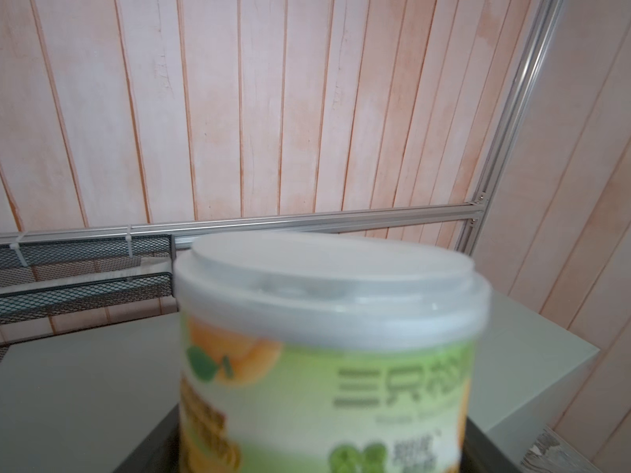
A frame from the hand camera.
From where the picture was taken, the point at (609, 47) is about 52.2cm away.
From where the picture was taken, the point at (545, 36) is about 58.4cm away.
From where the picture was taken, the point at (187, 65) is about 35.6cm away.
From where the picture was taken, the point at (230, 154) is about 41.9cm away.
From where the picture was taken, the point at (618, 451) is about 54.5cm away.
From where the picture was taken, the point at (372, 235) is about 62.5cm away.
